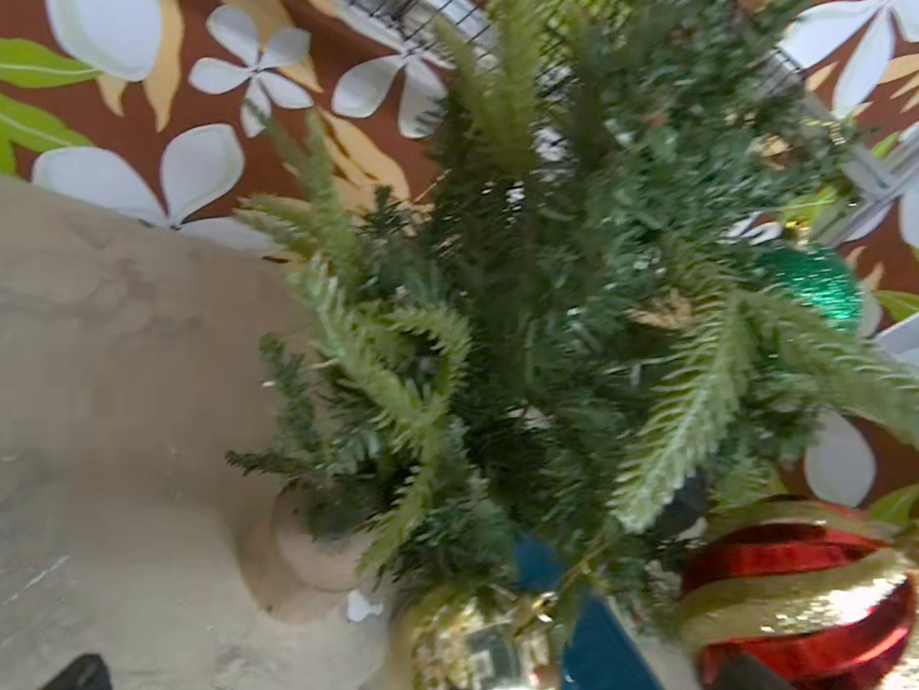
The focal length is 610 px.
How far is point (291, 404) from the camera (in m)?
0.22
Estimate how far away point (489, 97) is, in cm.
23.3
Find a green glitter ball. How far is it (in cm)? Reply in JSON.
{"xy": [804, 271], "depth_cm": 25.3}
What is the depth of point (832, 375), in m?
0.16
